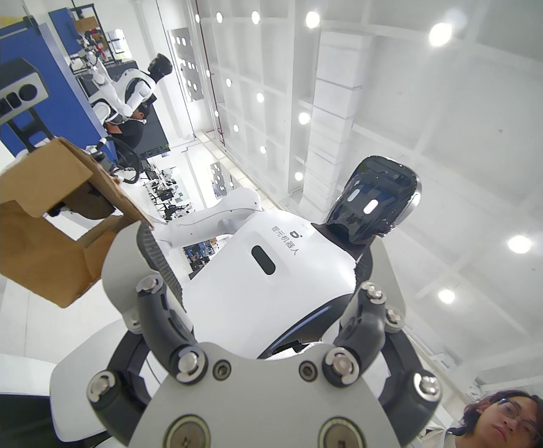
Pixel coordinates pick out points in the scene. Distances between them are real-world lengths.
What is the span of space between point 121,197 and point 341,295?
1.143 feet

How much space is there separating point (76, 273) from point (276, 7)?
585.3 cm

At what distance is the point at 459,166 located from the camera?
112.90 inches

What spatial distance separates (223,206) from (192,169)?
23.855ft

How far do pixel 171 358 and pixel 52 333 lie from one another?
188.1 cm

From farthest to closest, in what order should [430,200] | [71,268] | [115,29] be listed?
1. [115,29]
2. [430,200]
3. [71,268]

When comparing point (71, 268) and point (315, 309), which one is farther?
point (315, 309)

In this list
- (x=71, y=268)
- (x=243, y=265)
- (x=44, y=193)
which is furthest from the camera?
(x=243, y=265)

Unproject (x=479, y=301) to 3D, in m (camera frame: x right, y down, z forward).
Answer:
(3.878, 1.291, 3.368)

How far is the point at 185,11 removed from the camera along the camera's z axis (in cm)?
563.8

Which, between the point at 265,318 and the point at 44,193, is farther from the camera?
the point at 265,318

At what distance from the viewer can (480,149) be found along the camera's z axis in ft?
8.38

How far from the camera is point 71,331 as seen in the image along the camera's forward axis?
137.1 centimetres

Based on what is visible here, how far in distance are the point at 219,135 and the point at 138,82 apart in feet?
21.59

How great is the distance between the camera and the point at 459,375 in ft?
13.58

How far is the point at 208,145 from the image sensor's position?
764.8 centimetres

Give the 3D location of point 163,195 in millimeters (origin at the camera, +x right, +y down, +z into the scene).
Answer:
(-3286, -1103, 6511)

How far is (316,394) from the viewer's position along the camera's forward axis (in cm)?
5.2

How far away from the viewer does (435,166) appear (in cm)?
318.8

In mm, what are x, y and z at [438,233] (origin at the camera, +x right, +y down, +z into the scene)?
(3134, 81, 3535)

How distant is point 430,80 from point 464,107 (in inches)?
25.92

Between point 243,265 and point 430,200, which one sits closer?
point 243,265

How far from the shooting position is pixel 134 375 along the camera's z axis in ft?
0.23
